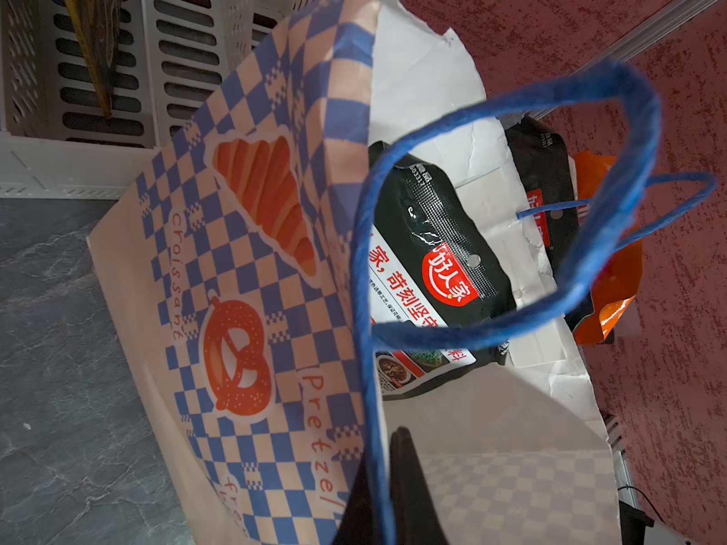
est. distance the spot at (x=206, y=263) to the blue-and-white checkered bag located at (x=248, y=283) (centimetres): 3.1
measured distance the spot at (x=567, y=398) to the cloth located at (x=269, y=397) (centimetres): not in the image
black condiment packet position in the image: (x=432, y=264)
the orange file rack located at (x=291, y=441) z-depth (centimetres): orange file rack not found
